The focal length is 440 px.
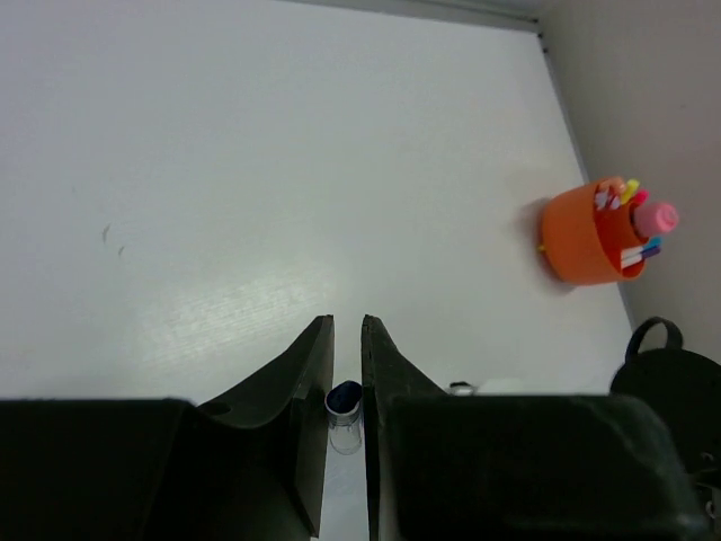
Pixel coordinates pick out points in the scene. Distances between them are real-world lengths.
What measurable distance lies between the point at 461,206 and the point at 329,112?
21.0 centimetres

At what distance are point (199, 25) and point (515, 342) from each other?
51.4 centimetres

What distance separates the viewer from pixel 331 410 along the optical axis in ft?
0.397

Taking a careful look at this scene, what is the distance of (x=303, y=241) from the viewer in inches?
17.08

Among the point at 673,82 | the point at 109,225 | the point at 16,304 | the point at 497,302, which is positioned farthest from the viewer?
the point at 673,82

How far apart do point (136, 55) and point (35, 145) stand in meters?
0.117

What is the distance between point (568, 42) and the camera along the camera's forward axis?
0.823m

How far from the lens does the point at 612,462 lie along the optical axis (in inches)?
1.22

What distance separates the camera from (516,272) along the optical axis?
2.028ft

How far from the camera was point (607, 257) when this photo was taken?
611 mm

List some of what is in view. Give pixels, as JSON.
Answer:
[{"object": "clear blue-ended pen", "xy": [343, 408]}]

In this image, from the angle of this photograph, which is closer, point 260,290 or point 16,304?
point 16,304

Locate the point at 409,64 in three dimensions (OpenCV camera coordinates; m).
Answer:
(0.058, -0.268, 0.571)

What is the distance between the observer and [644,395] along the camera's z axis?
210 mm

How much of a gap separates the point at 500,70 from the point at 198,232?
555 mm

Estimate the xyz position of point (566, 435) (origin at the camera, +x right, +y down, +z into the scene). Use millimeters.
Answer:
(15, 12, 32)

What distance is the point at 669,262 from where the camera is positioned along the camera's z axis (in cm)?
79.1

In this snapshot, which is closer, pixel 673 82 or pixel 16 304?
pixel 16 304
